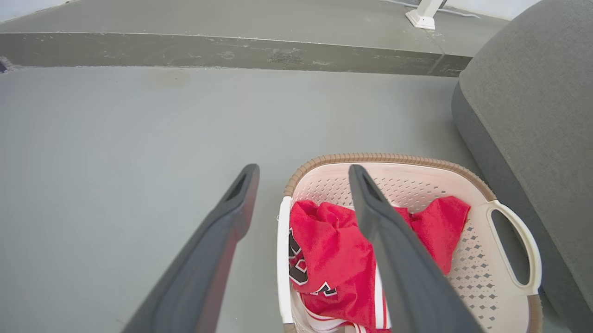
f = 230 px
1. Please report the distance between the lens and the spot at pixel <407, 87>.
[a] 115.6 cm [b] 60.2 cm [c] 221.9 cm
b
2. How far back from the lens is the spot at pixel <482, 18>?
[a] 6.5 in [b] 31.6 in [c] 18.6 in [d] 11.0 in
b
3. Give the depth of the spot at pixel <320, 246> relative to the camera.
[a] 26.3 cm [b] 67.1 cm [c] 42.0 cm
a
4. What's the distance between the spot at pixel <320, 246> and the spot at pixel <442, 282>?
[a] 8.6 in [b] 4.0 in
a
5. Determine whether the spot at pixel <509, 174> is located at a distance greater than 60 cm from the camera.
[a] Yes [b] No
b
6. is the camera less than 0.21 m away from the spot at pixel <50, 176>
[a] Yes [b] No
b
